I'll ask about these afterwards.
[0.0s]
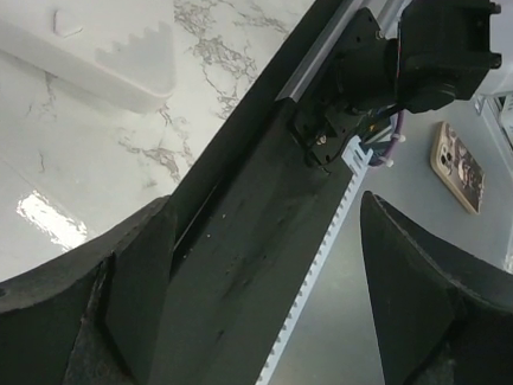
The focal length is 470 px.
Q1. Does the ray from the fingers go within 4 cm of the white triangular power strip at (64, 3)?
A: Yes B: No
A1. B

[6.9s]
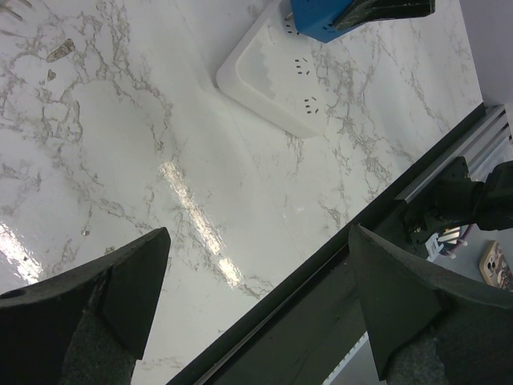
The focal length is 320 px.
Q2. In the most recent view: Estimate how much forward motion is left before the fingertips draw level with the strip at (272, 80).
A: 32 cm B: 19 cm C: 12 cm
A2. B

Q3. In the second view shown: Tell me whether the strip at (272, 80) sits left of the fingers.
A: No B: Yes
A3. A

